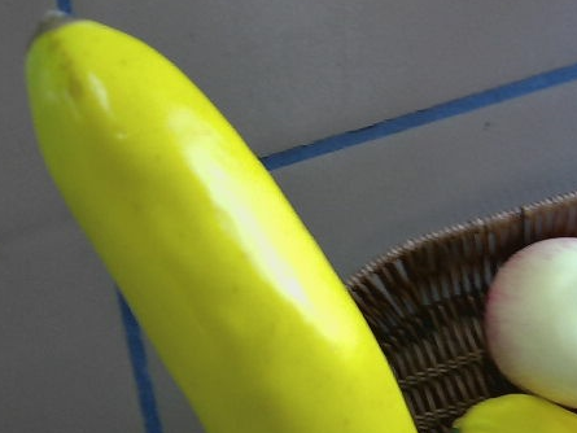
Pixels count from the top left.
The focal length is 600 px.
The camera is separated from pixel (x=127, y=118) by 10.5 cm.
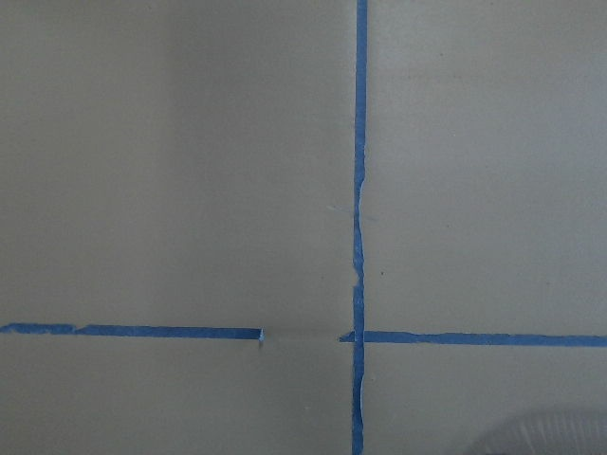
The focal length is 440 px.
The camera is separated from pixel (x=255, y=245) by 41.2 cm.
